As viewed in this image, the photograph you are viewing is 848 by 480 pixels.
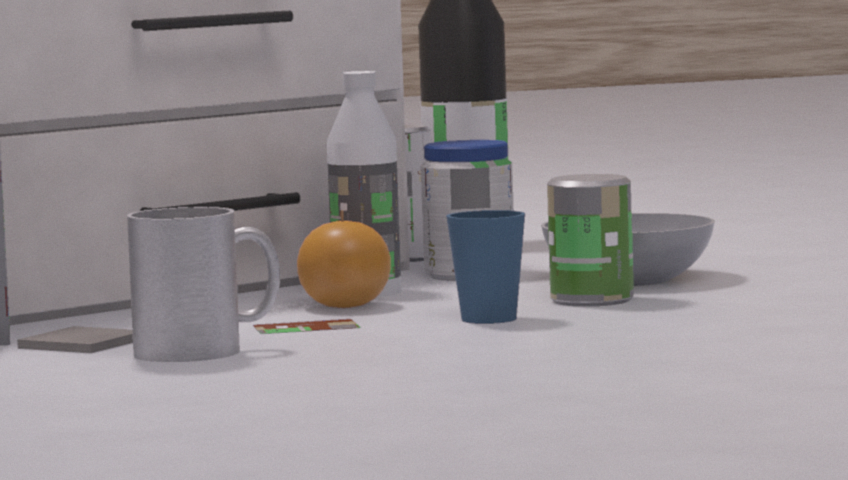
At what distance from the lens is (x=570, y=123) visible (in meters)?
4.471

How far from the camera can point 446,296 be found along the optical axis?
100.54 inches

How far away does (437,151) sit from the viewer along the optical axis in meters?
2.646

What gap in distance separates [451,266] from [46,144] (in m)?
0.416

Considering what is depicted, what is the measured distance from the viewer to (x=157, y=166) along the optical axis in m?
2.538

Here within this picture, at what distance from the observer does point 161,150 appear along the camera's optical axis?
2.539 metres

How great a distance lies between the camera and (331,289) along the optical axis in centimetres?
246.8

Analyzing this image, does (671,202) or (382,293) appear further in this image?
(671,202)

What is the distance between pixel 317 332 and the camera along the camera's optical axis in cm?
236.4

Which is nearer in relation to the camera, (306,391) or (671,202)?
(306,391)

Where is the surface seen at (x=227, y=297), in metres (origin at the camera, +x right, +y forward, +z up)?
(-0.157, 2.247, -0.046)

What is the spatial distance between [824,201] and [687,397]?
1268 mm

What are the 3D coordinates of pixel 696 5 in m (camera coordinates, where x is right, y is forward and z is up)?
(0.517, 5.338, 0.445)

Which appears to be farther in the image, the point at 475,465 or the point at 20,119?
the point at 20,119

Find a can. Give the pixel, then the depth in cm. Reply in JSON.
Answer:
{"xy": [590, 240], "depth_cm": 244.9}

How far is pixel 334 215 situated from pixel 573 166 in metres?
1.219

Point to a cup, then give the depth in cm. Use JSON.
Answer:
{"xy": [487, 263], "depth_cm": 236.7}

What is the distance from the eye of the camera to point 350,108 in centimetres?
255.9

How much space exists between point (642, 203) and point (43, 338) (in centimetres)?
110.8
